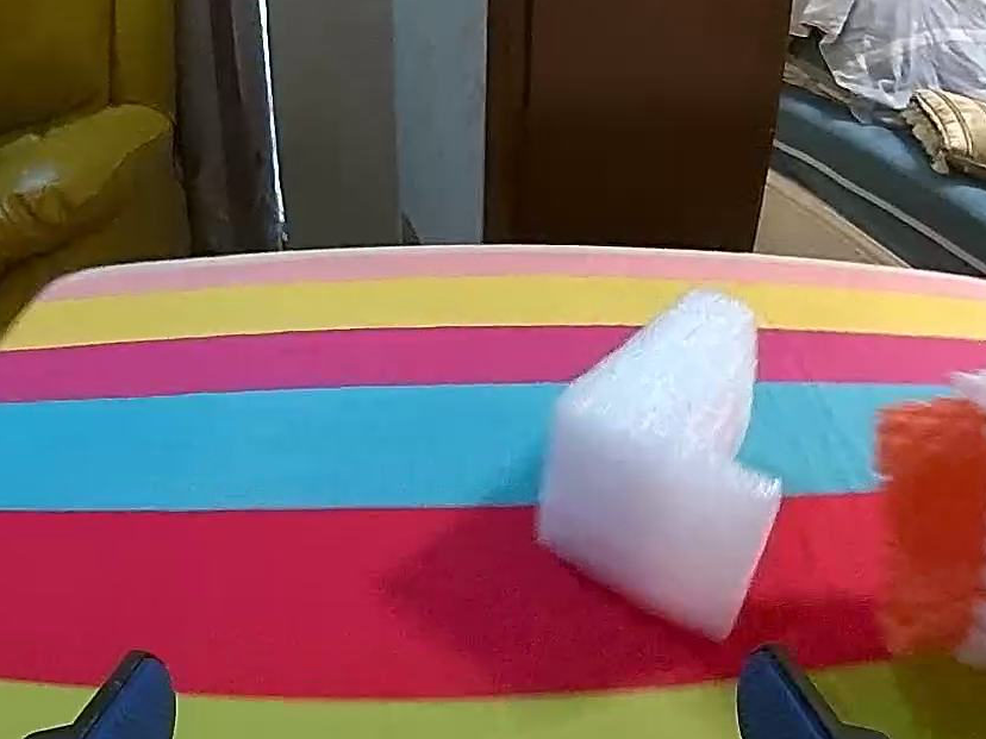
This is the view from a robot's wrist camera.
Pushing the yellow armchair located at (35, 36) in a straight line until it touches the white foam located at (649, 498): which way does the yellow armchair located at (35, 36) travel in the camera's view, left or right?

right

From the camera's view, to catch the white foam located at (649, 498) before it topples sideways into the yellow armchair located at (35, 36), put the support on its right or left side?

left

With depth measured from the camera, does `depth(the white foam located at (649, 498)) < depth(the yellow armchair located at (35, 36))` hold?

yes

